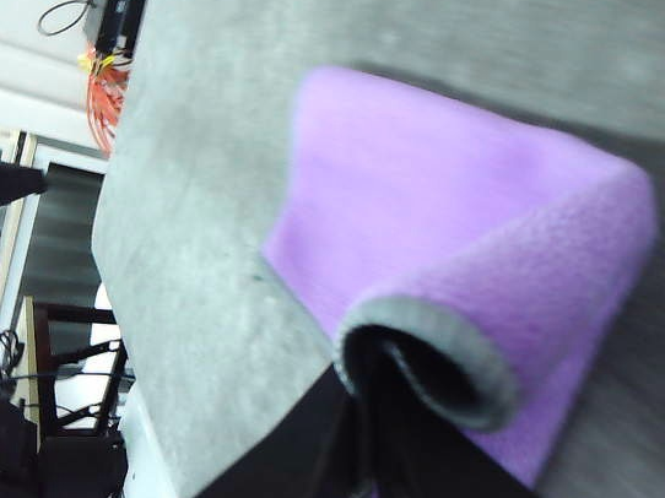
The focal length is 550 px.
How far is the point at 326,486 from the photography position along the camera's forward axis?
3.07 inches

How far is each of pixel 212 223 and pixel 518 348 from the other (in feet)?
1.10

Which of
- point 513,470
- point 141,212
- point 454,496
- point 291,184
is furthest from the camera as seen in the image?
point 141,212

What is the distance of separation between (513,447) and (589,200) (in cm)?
6.5

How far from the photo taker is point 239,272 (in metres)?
0.34

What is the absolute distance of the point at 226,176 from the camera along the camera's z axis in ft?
1.29

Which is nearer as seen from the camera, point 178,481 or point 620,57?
point 620,57

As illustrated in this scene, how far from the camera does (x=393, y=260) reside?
0.21m

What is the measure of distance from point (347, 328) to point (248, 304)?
242 mm

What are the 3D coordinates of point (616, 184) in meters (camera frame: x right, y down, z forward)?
(0.068, -0.015, 0.129)

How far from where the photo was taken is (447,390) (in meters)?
0.09

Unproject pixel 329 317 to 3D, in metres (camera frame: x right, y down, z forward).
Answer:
(-0.001, 0.029, 0.235)

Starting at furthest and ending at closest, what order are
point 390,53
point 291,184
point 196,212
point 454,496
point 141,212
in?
point 141,212, point 196,212, point 291,184, point 390,53, point 454,496

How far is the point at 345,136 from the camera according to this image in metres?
0.23

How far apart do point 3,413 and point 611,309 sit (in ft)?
1.51

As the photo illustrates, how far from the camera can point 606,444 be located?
0.14 m

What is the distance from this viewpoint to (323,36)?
303 millimetres

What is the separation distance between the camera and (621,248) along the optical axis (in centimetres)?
11.7

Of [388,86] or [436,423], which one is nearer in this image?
[436,423]

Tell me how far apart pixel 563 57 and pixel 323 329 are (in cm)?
14.0

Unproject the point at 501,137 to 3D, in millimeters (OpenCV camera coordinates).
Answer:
(52, -34, 168)

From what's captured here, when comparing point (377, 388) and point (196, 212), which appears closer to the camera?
point (377, 388)

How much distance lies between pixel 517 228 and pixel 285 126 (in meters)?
0.23
